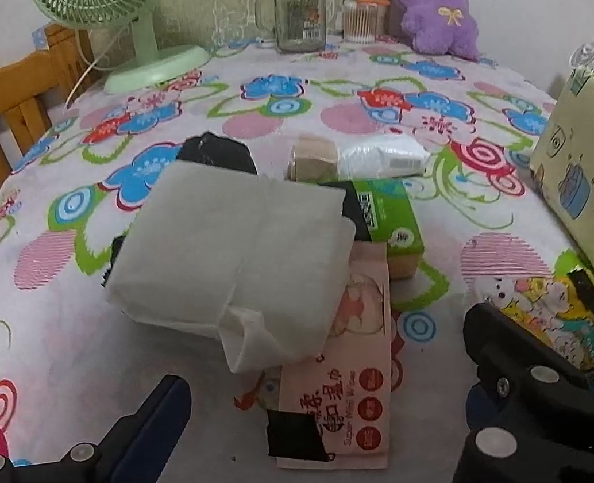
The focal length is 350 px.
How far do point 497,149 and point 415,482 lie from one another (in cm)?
25.8

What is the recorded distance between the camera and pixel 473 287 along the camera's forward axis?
5.16 inches

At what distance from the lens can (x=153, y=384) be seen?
0.13m

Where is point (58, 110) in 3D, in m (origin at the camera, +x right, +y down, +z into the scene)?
(-0.495, -0.282, 0.573)

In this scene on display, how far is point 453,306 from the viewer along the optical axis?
0.497 feet

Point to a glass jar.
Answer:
(299, 12)

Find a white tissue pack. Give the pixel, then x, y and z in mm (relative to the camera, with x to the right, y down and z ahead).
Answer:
(232,257), at (-22, 5, 120)

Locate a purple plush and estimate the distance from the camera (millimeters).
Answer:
(432, 8), 443 millimeters

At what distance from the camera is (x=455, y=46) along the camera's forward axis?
1.533 feet

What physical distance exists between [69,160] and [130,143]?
0.07m

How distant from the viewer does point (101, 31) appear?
50.1 cm

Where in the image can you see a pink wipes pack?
[347, 389]

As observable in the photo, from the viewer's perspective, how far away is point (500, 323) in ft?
0.28

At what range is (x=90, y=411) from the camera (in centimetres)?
12.4

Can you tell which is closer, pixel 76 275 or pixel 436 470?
pixel 436 470

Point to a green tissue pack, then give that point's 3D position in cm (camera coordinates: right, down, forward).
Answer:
(390, 222), at (4.3, -0.9, 15.8)

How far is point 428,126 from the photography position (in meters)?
0.28

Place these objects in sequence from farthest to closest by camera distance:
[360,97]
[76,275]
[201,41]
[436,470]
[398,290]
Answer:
[201,41] → [360,97] → [76,275] → [398,290] → [436,470]

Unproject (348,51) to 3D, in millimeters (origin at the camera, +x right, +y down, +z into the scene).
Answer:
(71, -289, 475)

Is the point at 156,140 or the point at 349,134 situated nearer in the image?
the point at 349,134

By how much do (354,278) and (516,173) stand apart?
0.596 ft

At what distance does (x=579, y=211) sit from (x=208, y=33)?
627 millimetres

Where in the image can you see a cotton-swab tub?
(359, 19)
